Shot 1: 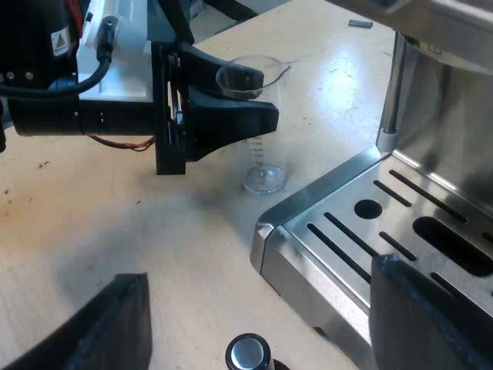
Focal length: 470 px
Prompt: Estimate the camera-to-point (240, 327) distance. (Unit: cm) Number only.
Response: 34.4

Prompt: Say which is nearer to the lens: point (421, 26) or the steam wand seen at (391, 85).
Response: point (421, 26)

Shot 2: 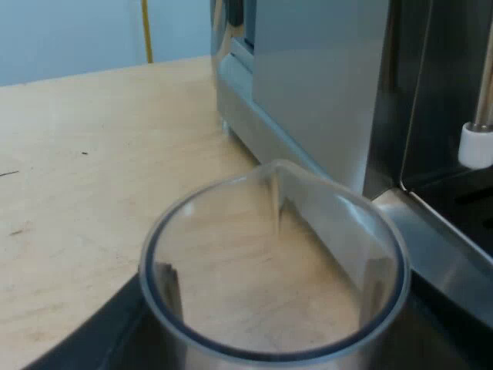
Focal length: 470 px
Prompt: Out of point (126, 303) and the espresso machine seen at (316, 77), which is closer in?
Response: point (126, 303)

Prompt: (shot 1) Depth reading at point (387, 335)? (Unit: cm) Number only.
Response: 10.8

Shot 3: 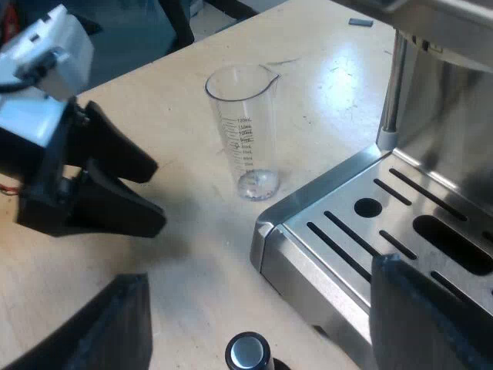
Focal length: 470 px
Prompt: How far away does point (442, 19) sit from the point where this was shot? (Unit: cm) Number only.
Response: 14.0

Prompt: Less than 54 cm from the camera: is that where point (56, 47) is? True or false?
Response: True

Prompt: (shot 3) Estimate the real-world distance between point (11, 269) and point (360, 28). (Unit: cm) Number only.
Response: 49.3

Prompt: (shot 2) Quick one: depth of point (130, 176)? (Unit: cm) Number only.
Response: 31.1

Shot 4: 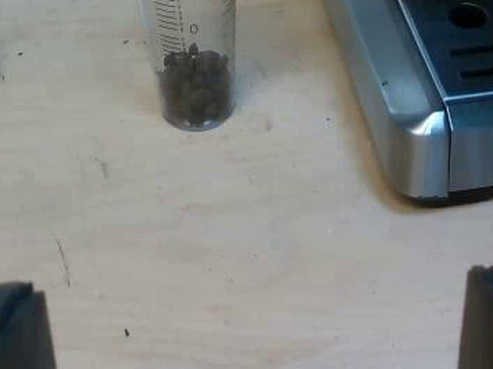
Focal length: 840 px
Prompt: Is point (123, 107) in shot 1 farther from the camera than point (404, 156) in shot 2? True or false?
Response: True

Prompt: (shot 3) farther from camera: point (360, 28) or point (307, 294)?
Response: point (360, 28)

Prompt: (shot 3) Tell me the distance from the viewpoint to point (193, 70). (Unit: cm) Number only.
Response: 60.4

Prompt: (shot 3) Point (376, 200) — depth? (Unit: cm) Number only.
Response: 33.7

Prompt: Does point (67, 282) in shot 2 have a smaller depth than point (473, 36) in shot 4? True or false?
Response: True

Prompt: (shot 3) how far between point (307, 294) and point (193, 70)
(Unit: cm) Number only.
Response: 38.6

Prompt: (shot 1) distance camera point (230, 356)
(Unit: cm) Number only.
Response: 25.7

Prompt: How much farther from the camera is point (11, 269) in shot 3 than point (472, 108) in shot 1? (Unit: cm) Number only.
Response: 12.1

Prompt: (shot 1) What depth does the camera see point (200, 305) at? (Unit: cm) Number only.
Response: 36.2

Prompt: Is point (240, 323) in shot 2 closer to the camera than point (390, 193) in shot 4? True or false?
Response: True

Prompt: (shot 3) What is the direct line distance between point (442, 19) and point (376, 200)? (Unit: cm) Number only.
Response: 20.7

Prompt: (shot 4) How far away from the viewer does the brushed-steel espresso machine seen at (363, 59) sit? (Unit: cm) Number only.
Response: 41.6

